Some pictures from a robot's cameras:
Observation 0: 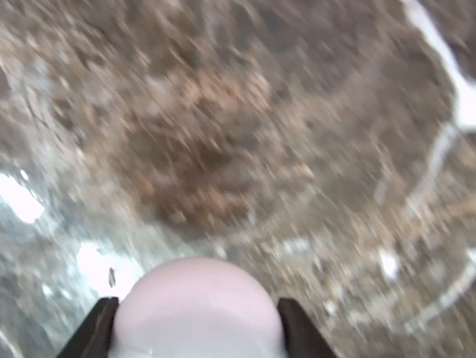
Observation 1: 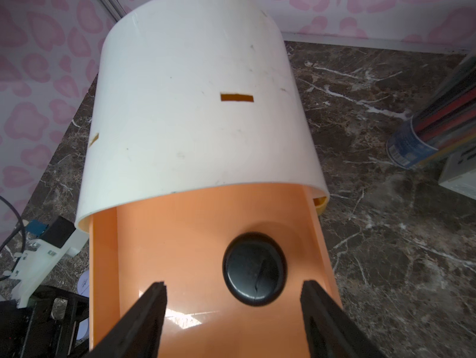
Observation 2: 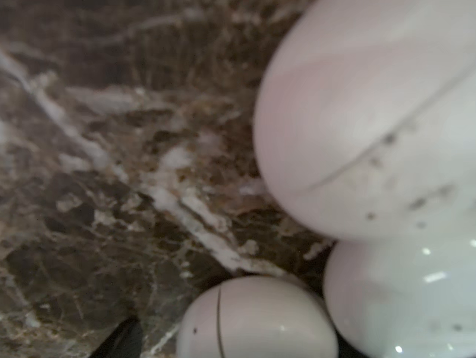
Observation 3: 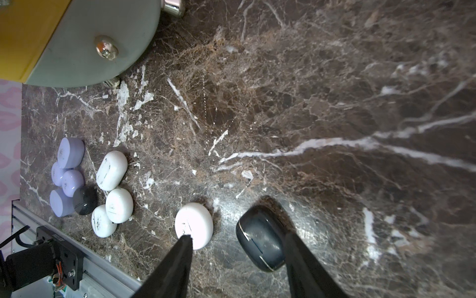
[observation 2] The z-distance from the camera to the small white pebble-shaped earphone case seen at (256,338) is 6.2 centimetres.
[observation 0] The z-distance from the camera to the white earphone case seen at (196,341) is 7.6 centimetres.
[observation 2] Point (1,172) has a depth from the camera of 5.8 centimetres.
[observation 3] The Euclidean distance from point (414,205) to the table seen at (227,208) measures 16.3 centimetres.
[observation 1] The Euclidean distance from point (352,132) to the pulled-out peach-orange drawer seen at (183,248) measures 33.1 centimetres.
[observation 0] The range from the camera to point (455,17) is 11.3 centimetres.
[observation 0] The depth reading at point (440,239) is 15.0 centimetres.
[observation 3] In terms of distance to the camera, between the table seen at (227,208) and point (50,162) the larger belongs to point (50,162).
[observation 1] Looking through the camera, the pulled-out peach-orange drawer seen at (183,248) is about 17.7 centimetres away.
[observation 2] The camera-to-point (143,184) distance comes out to 6.1 centimetres.
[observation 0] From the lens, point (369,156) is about 12.7 centimetres away.
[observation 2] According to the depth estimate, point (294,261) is 7.4 centimetres from the camera.
